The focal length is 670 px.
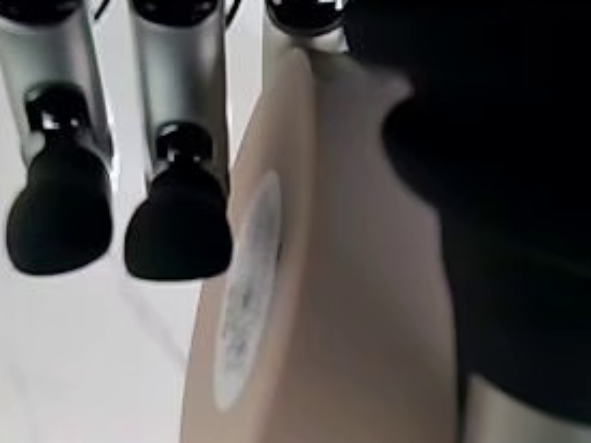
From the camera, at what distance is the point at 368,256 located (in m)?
0.088

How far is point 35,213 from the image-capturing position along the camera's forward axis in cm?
11.0

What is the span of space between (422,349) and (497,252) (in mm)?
27

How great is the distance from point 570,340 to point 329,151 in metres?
0.044

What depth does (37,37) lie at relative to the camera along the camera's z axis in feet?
0.386

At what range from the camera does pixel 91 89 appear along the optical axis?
0.130m

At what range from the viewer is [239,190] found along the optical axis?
0.142m

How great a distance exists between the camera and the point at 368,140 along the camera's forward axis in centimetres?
9.5

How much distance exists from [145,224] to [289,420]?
0.152 feet

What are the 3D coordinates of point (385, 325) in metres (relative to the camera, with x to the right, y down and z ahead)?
(0.011, 0.014, 0.086)

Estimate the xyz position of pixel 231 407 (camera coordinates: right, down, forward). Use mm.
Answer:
(-11, 30, 107)

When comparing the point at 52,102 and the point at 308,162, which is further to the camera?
the point at 52,102

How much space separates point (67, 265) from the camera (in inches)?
4.45

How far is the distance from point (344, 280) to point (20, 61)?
73 millimetres

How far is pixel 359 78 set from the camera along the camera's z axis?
10.2 centimetres

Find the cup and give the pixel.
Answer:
[312, 390]
